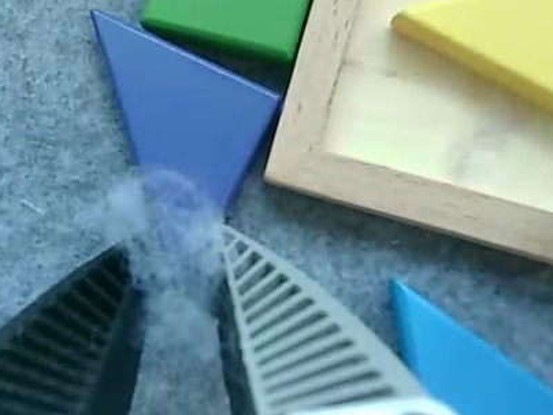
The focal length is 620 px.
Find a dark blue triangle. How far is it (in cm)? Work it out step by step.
Pixel: (196, 118)
Opposite edges: (137, 159), (188, 53)
Size in the image = sqrt((188 - 137)^2 + (159 - 53)^2) = 118 px
Physical size: about 2.5 cm
Depth = focal length * physical size / size in the image = 620 * 2.5 / 118 = 13.1 cm
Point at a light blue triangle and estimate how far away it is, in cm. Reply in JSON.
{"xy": [507, 406], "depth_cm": 11.6}
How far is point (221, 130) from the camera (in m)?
0.129
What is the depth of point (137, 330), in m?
0.112
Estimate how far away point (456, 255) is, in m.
0.130
